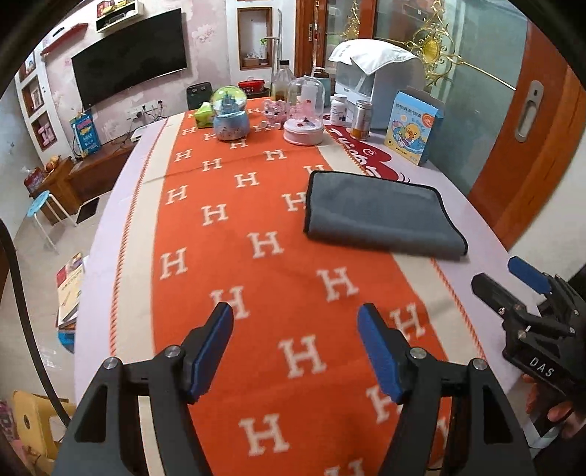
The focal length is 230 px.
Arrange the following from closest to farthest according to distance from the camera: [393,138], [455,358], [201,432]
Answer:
[201,432]
[455,358]
[393,138]

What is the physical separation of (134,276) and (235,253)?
179mm

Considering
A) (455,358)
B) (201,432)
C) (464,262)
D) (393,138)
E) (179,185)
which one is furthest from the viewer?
(393,138)

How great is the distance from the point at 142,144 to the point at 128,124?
1.659 metres

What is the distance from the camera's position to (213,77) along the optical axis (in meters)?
1.599

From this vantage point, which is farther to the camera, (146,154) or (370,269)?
(146,154)

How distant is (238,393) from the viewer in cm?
21.2

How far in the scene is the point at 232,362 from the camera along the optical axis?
0.775ft

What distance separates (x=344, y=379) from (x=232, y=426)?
14.2cm

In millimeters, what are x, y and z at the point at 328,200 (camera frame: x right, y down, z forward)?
(62, -66, 392)

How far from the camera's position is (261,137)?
0.577 m

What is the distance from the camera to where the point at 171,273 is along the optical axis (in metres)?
0.311

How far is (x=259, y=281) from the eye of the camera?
0.308m

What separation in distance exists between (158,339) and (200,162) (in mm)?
413

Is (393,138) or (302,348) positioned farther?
(393,138)

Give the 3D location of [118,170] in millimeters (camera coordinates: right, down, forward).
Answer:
(-1561, -628, 1547)

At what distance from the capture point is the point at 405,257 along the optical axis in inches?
13.29

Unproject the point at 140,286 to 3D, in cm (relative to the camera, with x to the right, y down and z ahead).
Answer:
(-23.8, 7.2, 29.3)

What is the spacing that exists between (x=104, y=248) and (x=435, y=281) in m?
0.602

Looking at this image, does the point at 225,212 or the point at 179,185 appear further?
the point at 179,185

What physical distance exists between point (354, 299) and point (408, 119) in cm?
48.6

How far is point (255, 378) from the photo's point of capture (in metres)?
0.226

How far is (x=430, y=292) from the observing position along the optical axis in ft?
0.976
